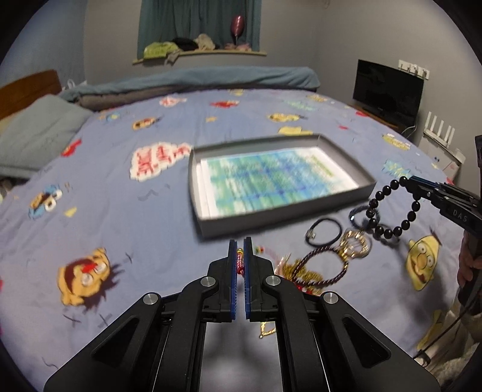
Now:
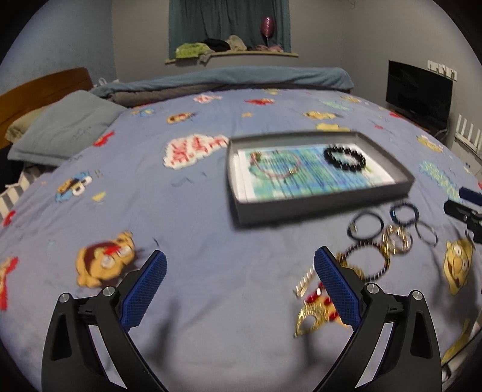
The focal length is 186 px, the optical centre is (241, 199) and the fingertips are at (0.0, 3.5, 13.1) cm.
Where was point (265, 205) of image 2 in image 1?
[226, 220]
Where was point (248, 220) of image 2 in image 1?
[211, 233]
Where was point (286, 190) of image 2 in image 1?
[246, 200]
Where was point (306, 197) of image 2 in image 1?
[266, 209]
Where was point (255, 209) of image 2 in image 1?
[216, 223]
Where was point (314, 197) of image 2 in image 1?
[274, 208]
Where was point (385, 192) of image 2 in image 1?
[346, 197]
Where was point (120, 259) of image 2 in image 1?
[97, 276]
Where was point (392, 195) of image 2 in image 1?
[353, 199]
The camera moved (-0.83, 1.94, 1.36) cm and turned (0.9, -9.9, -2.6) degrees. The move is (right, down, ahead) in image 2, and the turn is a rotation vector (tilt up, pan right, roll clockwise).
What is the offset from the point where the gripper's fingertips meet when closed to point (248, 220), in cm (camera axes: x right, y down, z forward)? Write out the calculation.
In image 1: (211, 233)
Lens distortion: small
Without the rotation = (211, 233) rotated by (-0.9, 9.9, 2.6) degrees = (242, 235)
Disparity in y = 235 - 220 = 15 px
Pixels from centre = 235 - 199 = 36 px
Depth = (focal length * move down - pixels from centre * move ahead) / disparity = (186 * 1.94 - 36 * 1.36) / 15 = (360.84 - 48.96) / 15 = 311.88 / 15 = 20.8 cm
Right of the camera = (x - centre x) * depth / focal length = (248 - 241) * 20.8 / 186 = 0.8 cm
Down from the camera = (y - centre y) * depth / focal length = (220 - 199) * 20.8 / 186 = 2.3 cm
Offset = (right, down, depth) - fingertips = (0.8, 2.3, 20.8) - (0.0, 3.5, 13.1) = (0.8, -1.2, 7.7) cm
If I closed now, would that point be between the fingertips? no
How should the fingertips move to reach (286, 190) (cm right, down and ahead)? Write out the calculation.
In image 1: (246, 200)
Lens distortion: small
Without the rotation = (246, 200) rotated by (-0.9, 9.9, 2.6) degrees = (279, 204)
Disparity in y = 204 - 190 = 14 px
Pixels from centre = 204 - 199 = 5 px
Depth = (focal length * move down - pixels from centre * move ahead) / disparity = (186 * 1.94 - 5 * 1.36) / 14 = (360.84 - 6.8) / 14 = 354.04 / 14 = 25.3 cm
Right of the camera ~ 6.3 cm
Down from the camera ~ -1.3 cm
Offset = (right, down, depth) - fingertips = (6.3, -1.3, 25.3) - (0.0, 3.5, 13.1) = (6.3, -4.8, 12.2) cm
If I closed now, would that point be between the fingertips? no
